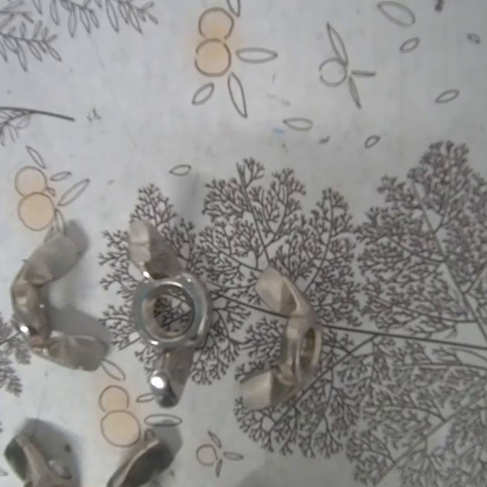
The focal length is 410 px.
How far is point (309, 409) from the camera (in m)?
0.11
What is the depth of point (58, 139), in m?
0.11
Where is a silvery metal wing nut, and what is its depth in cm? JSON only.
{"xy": [165, 280], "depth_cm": 10.1}
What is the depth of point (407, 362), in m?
0.10
